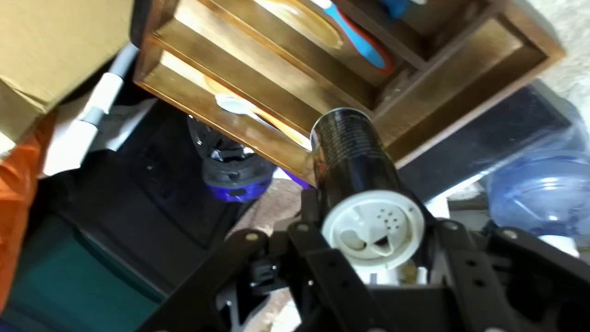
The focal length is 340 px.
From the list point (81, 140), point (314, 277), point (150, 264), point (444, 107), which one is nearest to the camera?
point (314, 277)

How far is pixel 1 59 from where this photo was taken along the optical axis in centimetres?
42.7

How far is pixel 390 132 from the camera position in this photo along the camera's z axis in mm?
407

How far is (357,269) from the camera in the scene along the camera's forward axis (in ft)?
0.440

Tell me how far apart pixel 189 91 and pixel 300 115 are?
0.149m

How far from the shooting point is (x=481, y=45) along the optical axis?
1.014 feet

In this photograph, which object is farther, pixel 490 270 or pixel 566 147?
pixel 566 147

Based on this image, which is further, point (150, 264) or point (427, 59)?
point (150, 264)

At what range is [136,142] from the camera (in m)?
0.622

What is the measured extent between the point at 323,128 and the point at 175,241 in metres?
0.539

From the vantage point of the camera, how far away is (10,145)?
43.3 cm

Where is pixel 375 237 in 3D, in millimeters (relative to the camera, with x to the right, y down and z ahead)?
(31, 28, 136)

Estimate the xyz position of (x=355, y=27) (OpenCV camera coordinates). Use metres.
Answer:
(0.057, -0.140, 0.335)

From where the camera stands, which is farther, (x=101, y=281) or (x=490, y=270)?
(x=101, y=281)

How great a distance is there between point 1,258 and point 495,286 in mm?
562

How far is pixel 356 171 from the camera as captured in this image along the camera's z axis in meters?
0.141

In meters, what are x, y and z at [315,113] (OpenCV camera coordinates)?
(0.024, -0.070, 0.433)

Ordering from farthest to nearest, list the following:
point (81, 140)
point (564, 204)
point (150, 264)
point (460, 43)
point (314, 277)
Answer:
point (564, 204) → point (150, 264) → point (81, 140) → point (460, 43) → point (314, 277)

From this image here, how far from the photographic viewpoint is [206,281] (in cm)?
9.5

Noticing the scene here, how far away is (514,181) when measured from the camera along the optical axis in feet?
2.906

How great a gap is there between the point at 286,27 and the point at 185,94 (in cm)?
16.3

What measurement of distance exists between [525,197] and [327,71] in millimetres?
762

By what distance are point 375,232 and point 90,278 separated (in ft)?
2.157
